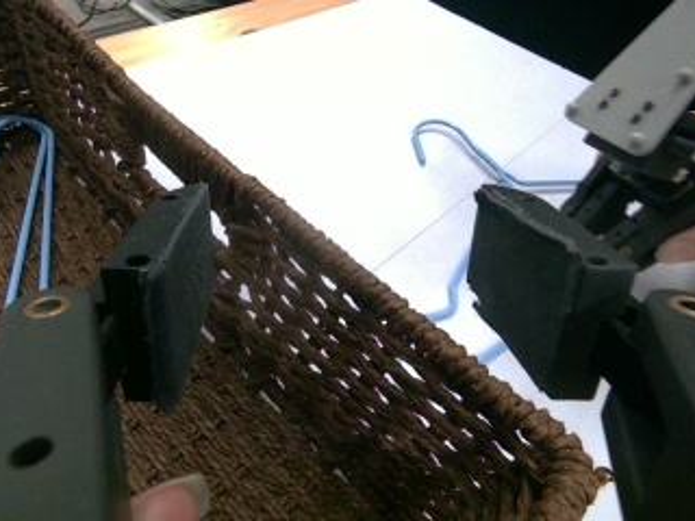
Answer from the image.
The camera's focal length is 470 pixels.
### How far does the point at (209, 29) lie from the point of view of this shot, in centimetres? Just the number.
53.0

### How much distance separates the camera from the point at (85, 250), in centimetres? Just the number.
27.3

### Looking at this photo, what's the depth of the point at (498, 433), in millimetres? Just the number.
144

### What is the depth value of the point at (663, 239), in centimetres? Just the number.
26.6

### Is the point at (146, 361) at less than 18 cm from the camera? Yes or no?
yes

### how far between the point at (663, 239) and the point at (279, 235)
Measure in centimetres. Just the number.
21.5

